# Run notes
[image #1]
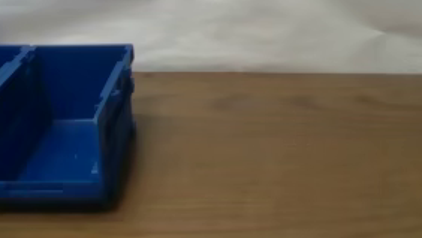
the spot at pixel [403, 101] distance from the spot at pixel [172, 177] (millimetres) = 285
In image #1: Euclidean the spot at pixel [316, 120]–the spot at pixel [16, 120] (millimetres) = 284
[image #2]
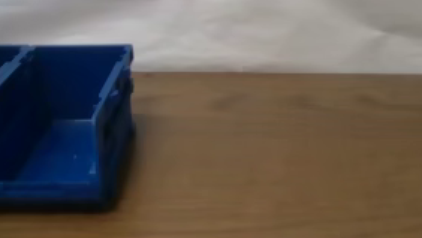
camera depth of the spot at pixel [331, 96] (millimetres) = 551
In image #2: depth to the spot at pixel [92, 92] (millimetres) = 484
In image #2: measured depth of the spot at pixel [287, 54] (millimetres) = 585
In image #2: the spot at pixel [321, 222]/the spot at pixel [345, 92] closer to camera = spot at pixel [321, 222]
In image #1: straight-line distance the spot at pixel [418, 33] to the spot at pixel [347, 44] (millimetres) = 83
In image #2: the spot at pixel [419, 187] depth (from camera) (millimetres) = 400
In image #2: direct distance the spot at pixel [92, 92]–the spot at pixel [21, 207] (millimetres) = 142
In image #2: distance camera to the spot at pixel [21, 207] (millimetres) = 381
